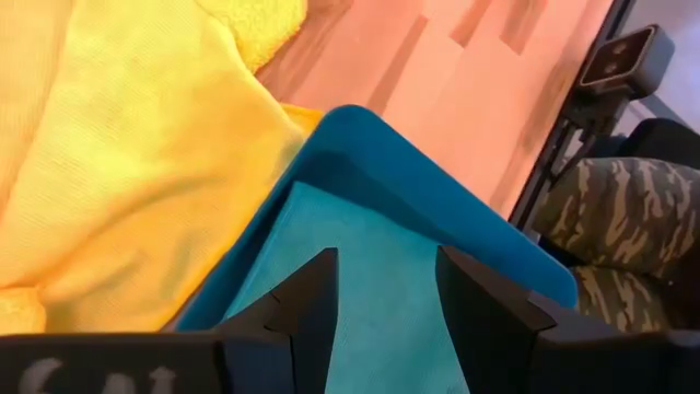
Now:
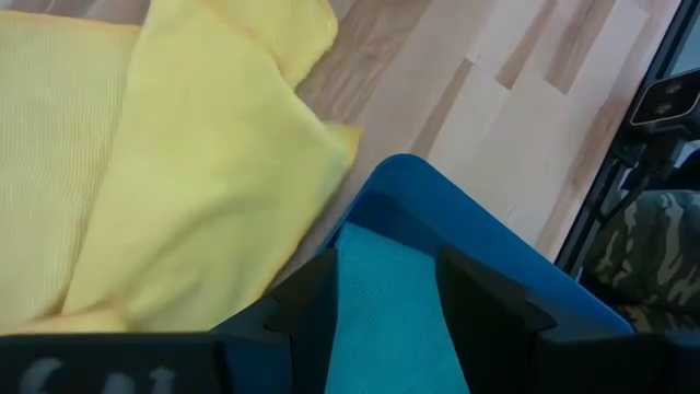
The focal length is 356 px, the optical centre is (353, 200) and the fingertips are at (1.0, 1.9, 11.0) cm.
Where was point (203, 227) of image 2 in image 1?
[142, 208]
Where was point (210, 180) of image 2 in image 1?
[151, 161]
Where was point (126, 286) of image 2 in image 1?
[49, 268]
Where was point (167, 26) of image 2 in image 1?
out of view
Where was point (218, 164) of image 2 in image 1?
[161, 146]
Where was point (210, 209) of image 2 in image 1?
[149, 188]
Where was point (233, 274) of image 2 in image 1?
[174, 254]
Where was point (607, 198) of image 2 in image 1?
[557, 159]
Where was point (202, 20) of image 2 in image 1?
out of view
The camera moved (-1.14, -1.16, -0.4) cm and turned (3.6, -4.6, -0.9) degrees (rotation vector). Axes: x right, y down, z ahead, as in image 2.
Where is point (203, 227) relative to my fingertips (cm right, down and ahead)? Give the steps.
Match in image 1: (142, 208)
Lens distortion: too large to triangulate
Depth ~ 21.1 cm
Right of the camera = (x - centre x) * depth / focal length = (203 - 353) * 21.1 / 356 = -8.9 cm
Down from the camera = (y - centre y) * depth / focal length = (227 - 200) * 21.1 / 356 = 1.6 cm
Offset = (right, down, depth) - fingertips = (-8.9, 1.6, 21.1) - (1.0, 1.9, 11.0) = (-9.9, -0.3, 10.1) cm
Would closing now pinch that exact spot? no
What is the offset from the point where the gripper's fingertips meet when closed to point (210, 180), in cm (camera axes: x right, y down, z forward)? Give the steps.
Match in image 1: (151, 161)
Lens distortion: too large to triangulate
Depth ~ 21.2 cm
Right of the camera = (x - centre x) * depth / focal length = (210 - 353) * 21.2 / 356 = -8.5 cm
Down from the camera = (y - centre y) * depth / focal length = (180 - 200) * 21.2 / 356 = -1.2 cm
Offset = (right, down, depth) - fingertips = (-8.5, -1.2, 21.2) - (1.0, 1.9, 11.0) = (-9.5, -3.1, 10.2) cm
Would closing now pinch that exact spot? no
